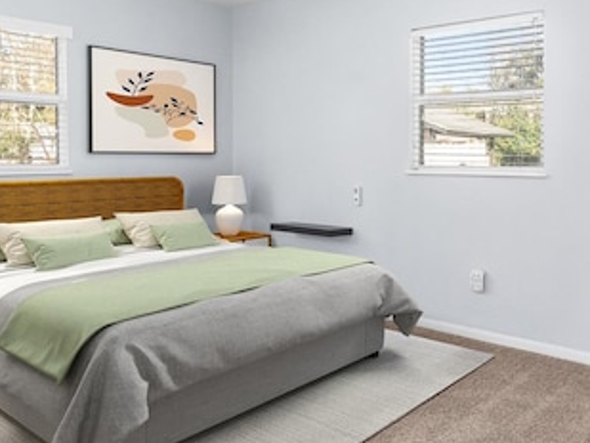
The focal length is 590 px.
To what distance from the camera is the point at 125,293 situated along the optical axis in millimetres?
2952

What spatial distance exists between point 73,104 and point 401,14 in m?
2.55

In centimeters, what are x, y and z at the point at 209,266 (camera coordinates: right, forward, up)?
(-48, 357, -24)

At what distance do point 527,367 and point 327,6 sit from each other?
3.11 metres

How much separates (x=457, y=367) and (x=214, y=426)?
146 cm

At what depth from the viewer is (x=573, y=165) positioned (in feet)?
11.3

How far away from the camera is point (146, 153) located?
5036 mm

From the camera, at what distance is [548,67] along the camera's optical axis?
351cm

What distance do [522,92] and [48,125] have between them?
340 cm

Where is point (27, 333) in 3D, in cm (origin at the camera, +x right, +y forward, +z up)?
(-114, 281, -46)

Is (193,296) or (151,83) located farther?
(151,83)

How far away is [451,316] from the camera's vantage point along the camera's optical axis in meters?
4.21

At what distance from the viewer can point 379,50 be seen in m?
4.41

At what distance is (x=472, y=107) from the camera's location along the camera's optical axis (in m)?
4.01

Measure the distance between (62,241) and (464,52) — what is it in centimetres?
290

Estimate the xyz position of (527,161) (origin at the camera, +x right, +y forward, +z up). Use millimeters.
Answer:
(1536, 3743, 395)

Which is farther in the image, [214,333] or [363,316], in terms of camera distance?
[363,316]

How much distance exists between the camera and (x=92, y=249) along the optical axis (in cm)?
394

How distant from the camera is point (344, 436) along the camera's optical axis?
2803mm

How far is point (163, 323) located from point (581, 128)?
2593 millimetres

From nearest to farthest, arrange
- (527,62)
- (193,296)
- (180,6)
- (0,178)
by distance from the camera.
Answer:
(193,296)
(527,62)
(0,178)
(180,6)

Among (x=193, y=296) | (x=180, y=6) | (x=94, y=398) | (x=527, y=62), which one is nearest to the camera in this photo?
(x=94, y=398)
